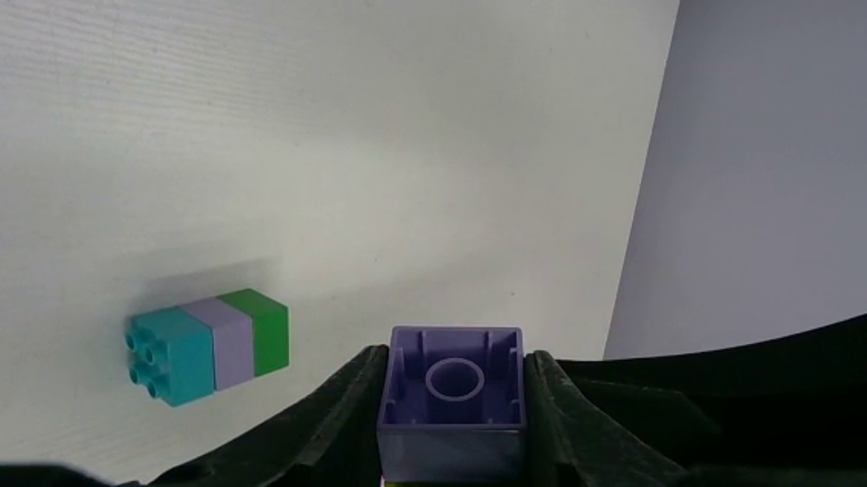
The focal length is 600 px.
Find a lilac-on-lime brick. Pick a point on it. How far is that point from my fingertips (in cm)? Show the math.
Where the fingertips would meet: at (450, 362), depth ~ 14.9 cm
Lilac-on-lime brick: at (451, 421), depth ~ 13.0 cm
Forward = object depth - fingertip depth = 13.0 - 14.9 = -1.9 cm
Right of the fingertips ~ 0.1 cm
Down from the fingertips ~ 1.1 cm
Distance = sqrt(forward**2 + right**2 + down**2) = sqrt((-1.9)**2 + 0.1**2 + 1.1**2) = 2.2 cm
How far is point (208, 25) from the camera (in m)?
0.24
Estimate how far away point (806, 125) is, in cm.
59.5
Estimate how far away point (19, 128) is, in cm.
20.3
